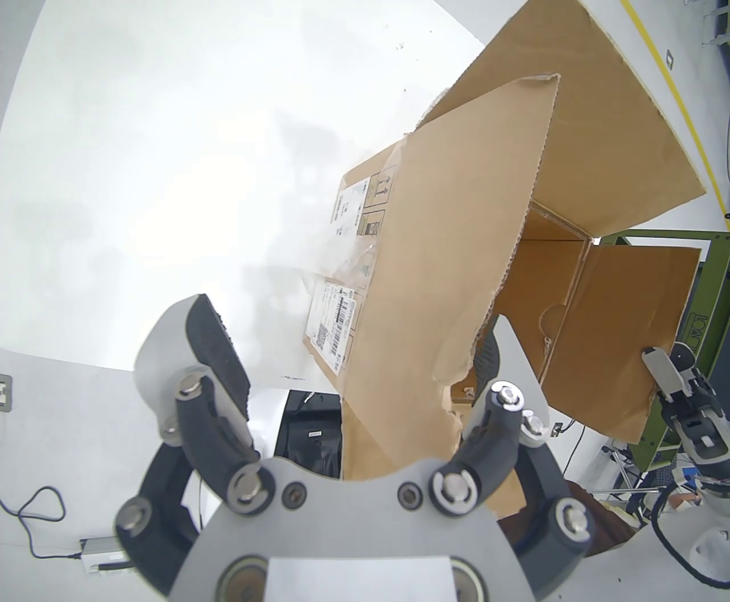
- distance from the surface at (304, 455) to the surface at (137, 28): 955 mm
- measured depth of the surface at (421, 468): 63 mm
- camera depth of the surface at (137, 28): 249 mm
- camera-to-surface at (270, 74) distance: 308 mm
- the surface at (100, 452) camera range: 803 mm
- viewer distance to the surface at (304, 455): 829 mm
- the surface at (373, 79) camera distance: 355 mm
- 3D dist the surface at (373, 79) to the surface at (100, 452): 1221 mm
